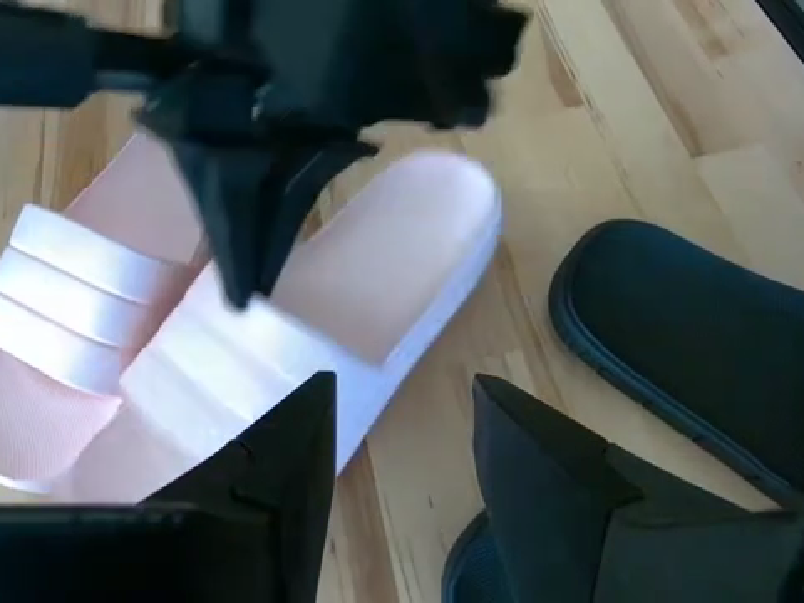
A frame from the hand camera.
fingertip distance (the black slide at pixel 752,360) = 20.9 centimetres
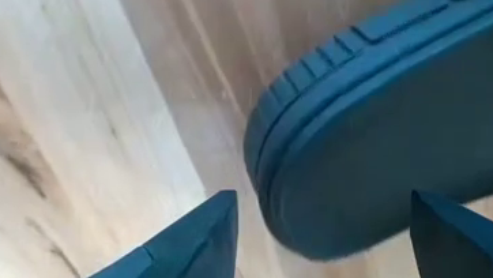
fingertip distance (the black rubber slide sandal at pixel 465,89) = 5.1 centimetres
